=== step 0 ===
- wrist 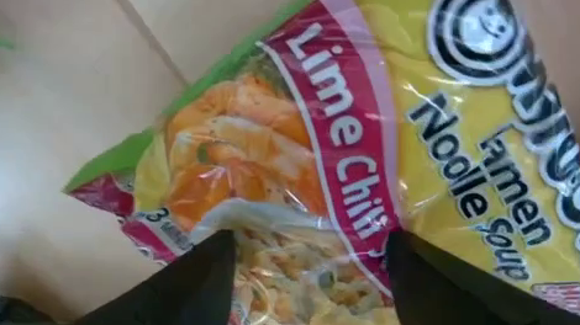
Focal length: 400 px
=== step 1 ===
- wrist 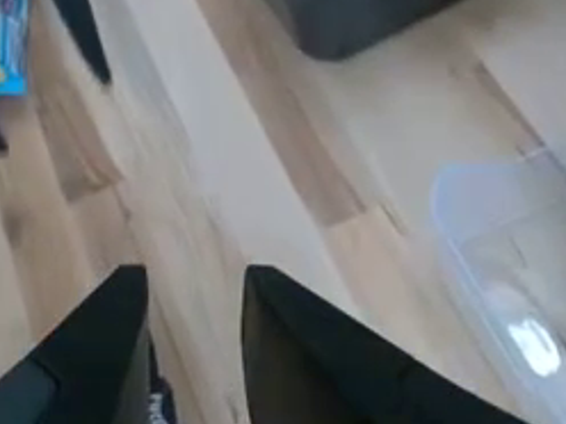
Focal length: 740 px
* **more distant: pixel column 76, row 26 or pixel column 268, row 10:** pixel column 268, row 10
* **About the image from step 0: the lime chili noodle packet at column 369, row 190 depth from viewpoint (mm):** 90
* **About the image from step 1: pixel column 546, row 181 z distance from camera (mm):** 429
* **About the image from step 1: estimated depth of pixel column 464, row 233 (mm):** 422
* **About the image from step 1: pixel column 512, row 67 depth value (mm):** 459
